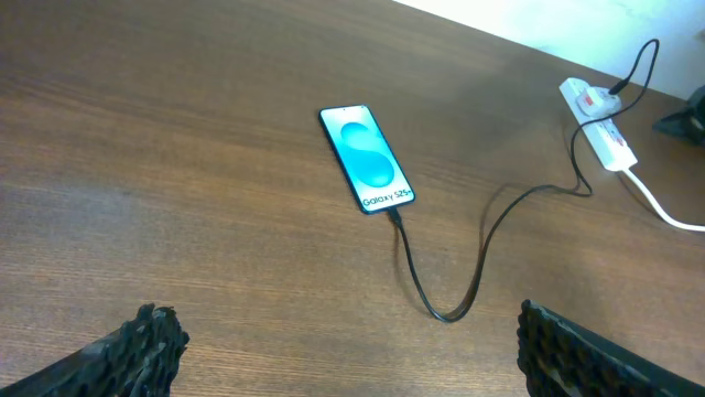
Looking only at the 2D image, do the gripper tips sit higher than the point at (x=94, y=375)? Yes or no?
yes

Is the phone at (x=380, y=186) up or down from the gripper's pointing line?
down

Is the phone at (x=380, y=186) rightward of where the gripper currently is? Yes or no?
yes

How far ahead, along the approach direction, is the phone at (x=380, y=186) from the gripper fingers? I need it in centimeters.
approx. 32.9 cm

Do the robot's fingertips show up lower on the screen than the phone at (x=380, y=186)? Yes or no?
yes

